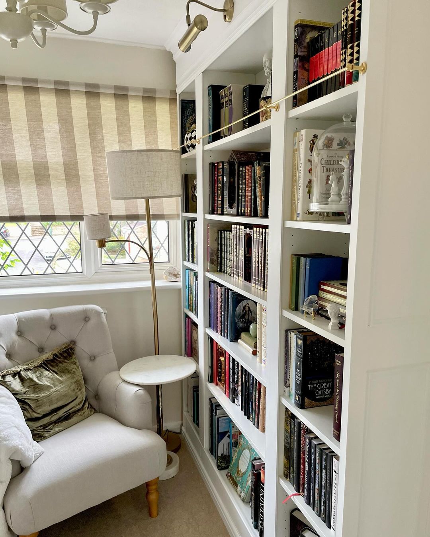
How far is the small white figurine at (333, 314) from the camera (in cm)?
118.8
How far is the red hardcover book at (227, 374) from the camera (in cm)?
209.8
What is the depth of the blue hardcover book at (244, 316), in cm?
199.9
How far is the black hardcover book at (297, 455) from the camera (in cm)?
143.2
